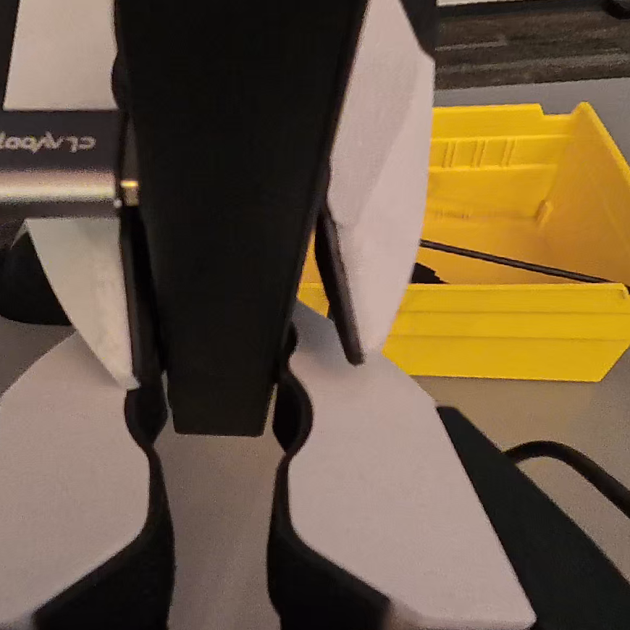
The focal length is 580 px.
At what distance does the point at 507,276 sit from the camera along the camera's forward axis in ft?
1.670

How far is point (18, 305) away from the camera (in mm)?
464

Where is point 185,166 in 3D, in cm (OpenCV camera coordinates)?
(-1.5, -1.7, 6.6)

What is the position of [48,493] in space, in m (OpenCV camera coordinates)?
(-0.036, 0.024, 0.073)

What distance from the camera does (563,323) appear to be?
1.249 ft

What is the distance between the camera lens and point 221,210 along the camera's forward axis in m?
0.072

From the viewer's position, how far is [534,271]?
1.586 feet

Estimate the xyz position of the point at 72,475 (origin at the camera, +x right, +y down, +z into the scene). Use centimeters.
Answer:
(-3.4, 2.3, 7.7)

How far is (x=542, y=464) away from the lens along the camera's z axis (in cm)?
39.1

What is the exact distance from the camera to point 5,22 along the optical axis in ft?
0.358

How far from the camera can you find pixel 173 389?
0.111 m

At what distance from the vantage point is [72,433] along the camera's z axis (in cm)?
8.4
